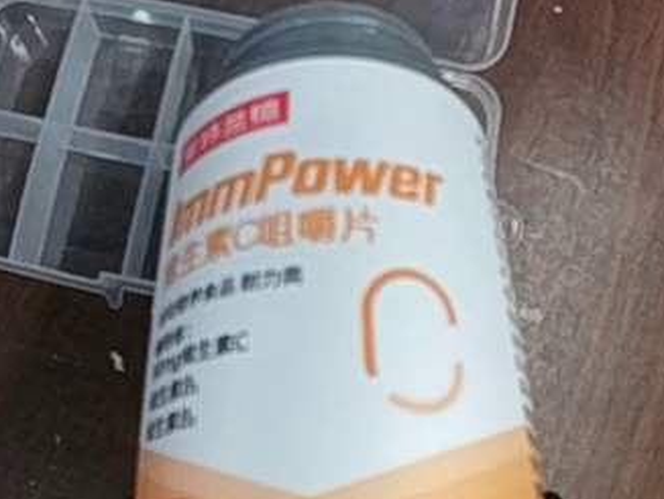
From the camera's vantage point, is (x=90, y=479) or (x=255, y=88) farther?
(x=90, y=479)

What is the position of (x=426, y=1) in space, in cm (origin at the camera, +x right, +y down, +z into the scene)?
(2.5, -6.5, 17.1)

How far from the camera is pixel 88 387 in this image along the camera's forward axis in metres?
0.150

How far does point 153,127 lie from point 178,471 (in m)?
0.104

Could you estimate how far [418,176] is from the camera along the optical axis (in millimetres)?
81

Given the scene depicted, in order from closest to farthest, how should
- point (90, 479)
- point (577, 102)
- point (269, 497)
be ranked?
point (269, 497), point (90, 479), point (577, 102)

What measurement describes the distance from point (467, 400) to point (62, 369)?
4.42 inches

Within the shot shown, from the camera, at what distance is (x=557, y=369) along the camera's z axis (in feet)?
0.546

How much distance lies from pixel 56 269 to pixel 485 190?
93 millimetres

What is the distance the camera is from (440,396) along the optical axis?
0.222 feet

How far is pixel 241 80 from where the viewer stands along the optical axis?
0.302ft

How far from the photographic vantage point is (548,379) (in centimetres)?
16.6

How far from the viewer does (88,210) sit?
0.148 meters

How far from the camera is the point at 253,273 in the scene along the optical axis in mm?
74

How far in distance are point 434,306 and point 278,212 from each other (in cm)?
2.0

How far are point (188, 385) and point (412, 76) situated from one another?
0.050 metres

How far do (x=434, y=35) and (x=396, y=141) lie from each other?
96 mm

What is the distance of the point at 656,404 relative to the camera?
169 mm

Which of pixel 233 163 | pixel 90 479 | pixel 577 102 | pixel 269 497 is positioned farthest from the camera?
pixel 577 102

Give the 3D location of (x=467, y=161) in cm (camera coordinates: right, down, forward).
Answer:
(1.8, -1.2, 8.9)

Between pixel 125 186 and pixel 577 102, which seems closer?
pixel 125 186

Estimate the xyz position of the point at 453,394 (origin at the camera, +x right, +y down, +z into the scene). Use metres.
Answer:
(0.012, 0.015, 0.068)

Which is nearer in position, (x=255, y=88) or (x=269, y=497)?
(x=269, y=497)
